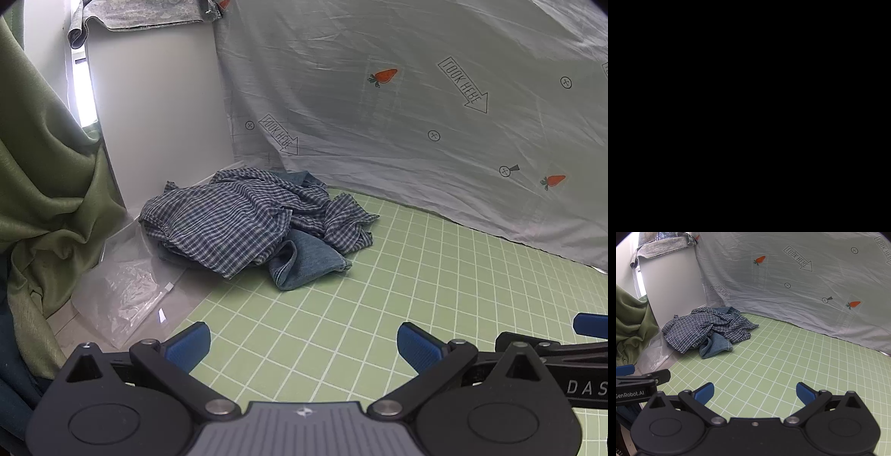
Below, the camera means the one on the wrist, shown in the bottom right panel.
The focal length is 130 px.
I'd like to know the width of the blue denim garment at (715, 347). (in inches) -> roughly 4.5 inches
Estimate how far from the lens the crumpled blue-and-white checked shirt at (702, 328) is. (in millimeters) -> Maybe 462 millimeters.
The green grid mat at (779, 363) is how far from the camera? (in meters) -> Around 0.412 meters.
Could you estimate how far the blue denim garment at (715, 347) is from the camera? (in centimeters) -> It's about 45.5 centimeters away.
